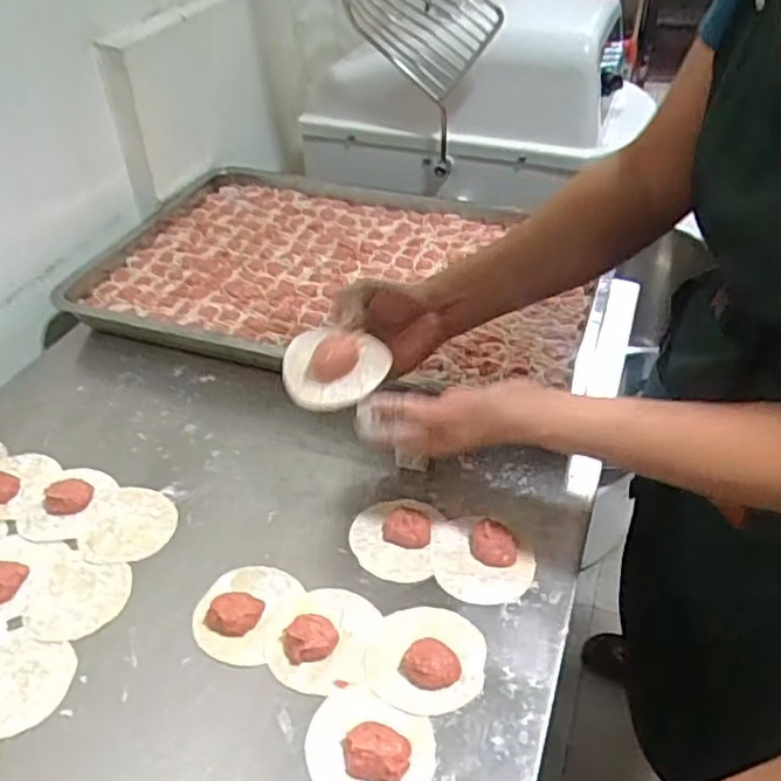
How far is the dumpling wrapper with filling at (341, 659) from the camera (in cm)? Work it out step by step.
Endpoints: (267, 642), (368, 642)
Actual size: about 7.3 cm
Size in pixels = 368 - 267 = 101 px
Focal length: about 720 px
Distance from the camera = focal length * actual size / size in pixels = 720 * 7.3 / 101 = 52.0 cm
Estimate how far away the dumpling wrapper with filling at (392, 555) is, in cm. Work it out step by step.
Endpoints: (352, 520), (444, 520)
Actual size: about 7.7 cm
Size in pixels = 444 - 352 = 92 px
Distance from the camera = focal length * actual size / size in pixels = 720 * 7.7 / 92 = 60.3 cm
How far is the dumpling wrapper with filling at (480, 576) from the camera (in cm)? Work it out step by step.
Endpoints: (430, 560), (536, 560)
Actual size: about 8.6 cm
Size in pixels = 536 - 430 = 106 px
Distance from the camera = focal length * actual size / size in pixels = 720 * 8.6 / 106 = 58.4 cm
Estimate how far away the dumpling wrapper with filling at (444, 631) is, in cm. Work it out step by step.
Endpoints: (364, 660), (486, 660)
Actual size: about 8.6 cm
Size in pixels = 486 - 364 = 122 px
Distance from the camera = focal length * actual size / size in pixels = 720 * 8.6 / 122 = 50.8 cm
